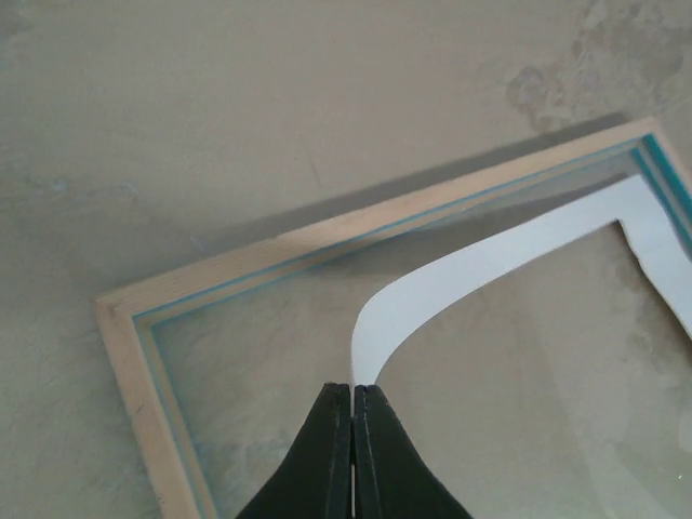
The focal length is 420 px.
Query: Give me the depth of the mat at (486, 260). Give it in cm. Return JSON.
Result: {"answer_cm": 28.5}
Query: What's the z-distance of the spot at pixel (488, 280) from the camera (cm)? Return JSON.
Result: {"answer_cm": 28.1}
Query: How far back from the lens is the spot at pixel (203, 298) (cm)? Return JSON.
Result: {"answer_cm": 22.6}
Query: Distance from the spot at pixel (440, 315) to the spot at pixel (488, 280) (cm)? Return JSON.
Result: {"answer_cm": 4.5}
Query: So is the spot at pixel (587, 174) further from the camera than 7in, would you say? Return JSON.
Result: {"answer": true}
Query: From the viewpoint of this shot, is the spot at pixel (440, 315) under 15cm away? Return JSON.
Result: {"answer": false}
